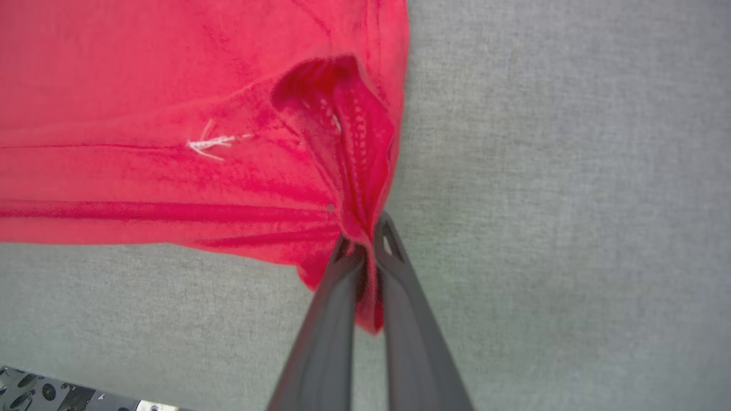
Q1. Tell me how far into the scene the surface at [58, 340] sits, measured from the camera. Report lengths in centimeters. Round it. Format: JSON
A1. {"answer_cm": 15}

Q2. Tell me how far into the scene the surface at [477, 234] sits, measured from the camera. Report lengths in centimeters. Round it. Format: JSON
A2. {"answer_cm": 13}

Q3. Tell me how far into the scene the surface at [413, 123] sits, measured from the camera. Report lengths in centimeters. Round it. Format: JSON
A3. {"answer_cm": 12}

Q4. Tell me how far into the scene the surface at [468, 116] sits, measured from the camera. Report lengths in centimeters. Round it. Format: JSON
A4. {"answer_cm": 12}

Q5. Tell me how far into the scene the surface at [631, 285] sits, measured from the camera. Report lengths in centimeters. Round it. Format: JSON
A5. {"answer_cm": 12}

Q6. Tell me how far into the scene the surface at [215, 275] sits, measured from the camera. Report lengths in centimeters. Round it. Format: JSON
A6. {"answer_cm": 14}

